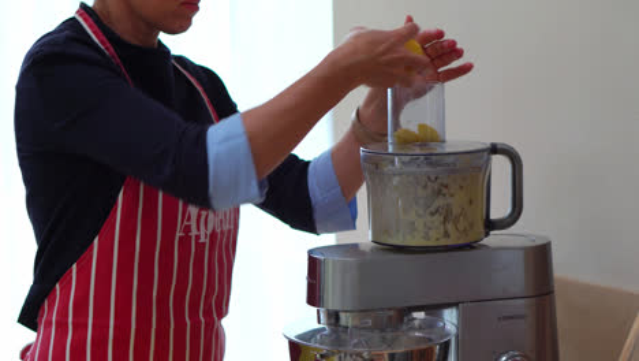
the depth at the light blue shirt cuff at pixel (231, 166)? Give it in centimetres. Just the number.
168.9
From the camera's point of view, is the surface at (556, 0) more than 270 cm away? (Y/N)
N
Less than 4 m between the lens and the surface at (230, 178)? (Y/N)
Y
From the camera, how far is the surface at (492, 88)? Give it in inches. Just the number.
90.5
